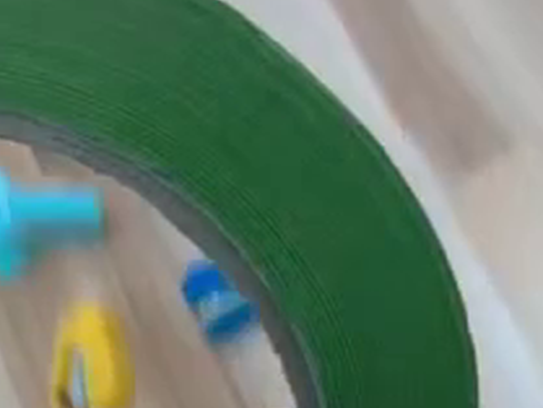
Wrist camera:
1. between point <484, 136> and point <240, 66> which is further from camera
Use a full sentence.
Between point <484, 136> and point <240, 66>, the object deeper in the scene is point <484, 136>.
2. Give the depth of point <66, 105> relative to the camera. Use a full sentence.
The distance from the camera to point <66, 105> is 8.8 centimeters.
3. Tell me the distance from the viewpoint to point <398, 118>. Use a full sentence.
The picture puts point <398, 118> at a depth of 31.7 centimeters.
